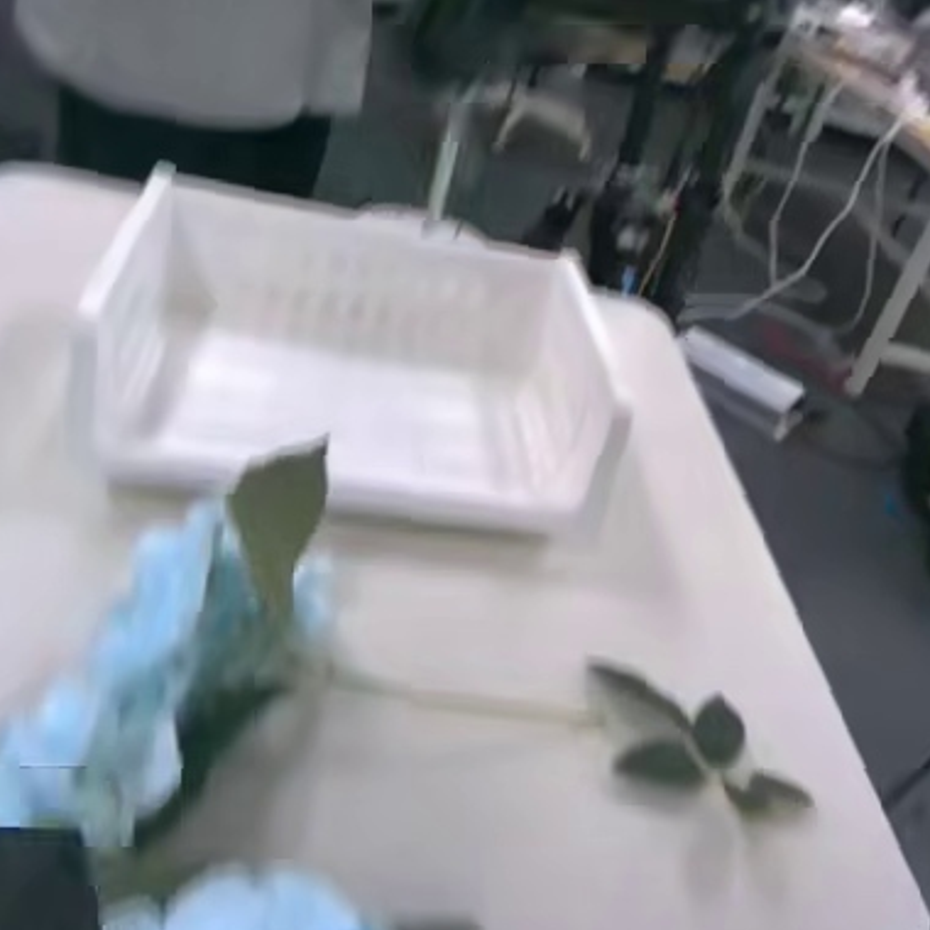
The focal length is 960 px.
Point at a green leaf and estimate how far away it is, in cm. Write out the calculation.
Location: (718, 732)
Edge pixels: (697, 712), (740, 755)
Apparent span = √((740 - 697)² + (755 - 712)²) = 61 px
True span ≈ 3.5 cm
Depth = focal length · true span / apparent span = 960 · 3.5 / 61 = 55.1 cm
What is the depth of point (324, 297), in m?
0.844
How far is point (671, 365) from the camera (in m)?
1.005
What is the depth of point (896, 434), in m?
2.689
